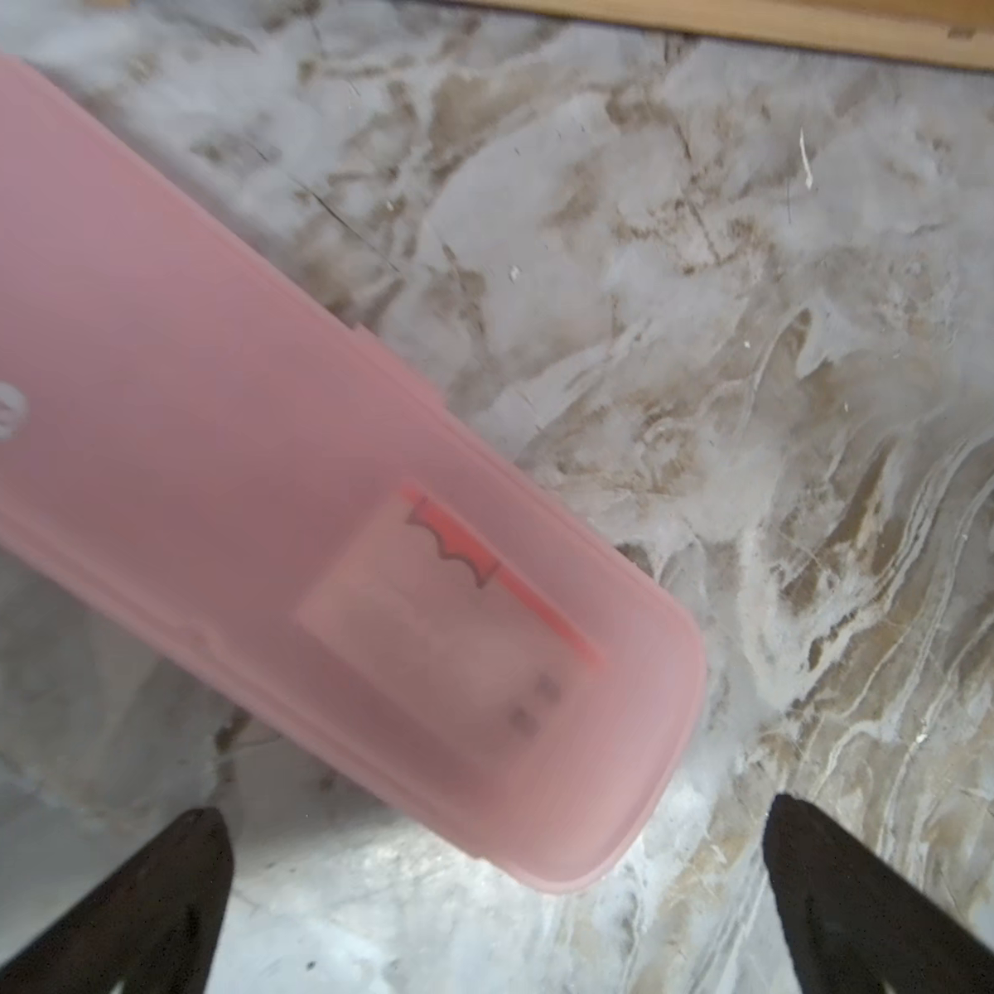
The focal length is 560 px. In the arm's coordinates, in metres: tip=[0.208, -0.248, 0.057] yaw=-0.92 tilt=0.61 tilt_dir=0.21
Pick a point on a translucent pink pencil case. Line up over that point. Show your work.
Translucent pink pencil case: at (7, 312)
Spot straight below the gripper: (446, 748)
Offset right in the image ≈ -0.096 m
Offset up in the image ≈ 0.093 m
Image right, in the arm's axes = (cos(yaw), sin(yaw)) = (cos(-0.92), sin(-0.92)) = (0.606, -0.796)
Image up, in the arm's axes = (-sin(yaw), cos(yaw)) = (0.796, 0.606)
Move = offset right × image right + offset up × image up = -0.096 × (0.606, -0.796) + 0.093 × (0.796, 0.606) = (0.016, 0.133) m
Target = tip + move = (0.208, -0.248) + (0.016, 0.133) = (0.224, -0.115) m
Length of the move = √(0.016² + 0.133²) = 0.134 m
Lined up to begin with (within 0.02 m)? 0.134 ≥ 0.02, so no
